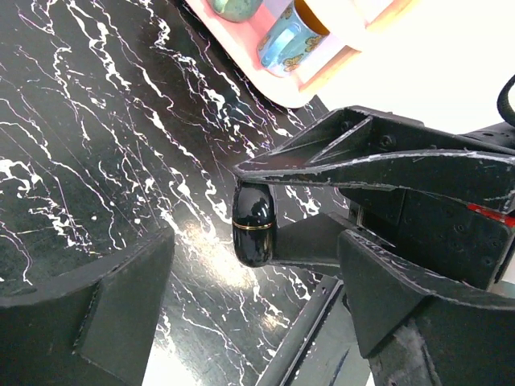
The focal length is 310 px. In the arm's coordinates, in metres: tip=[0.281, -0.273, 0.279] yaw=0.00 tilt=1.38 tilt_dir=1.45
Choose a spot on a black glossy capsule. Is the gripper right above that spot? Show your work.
Black glossy capsule: pixel (253, 229)
Where the gripper would land: (253, 237)
Gap right in the image ~ -0.001 m
Gap up in the image ~ 0.004 m
Image right, in the arm's axes = (cos(yaw), sin(yaw)) = (cos(0.00), sin(0.00)) = (1.000, 0.000)
Image up, in the arm's axes = (-sin(yaw), cos(yaw)) = (0.000, 1.000)
Move = gap right * image right + gap up * image up = -0.001 * (1.000, 0.000) + 0.004 * (0.000, 1.000) = (-0.001, 0.004) m
Target = tip + move = (0.281, -0.273) + (-0.001, 0.004) = (0.280, -0.269) m
Length of the move = sqrt((-0.001)**2 + 0.004**2) = 0.004 m
Lined up (within 0.02 m)? 0.004 < 0.02, so yes
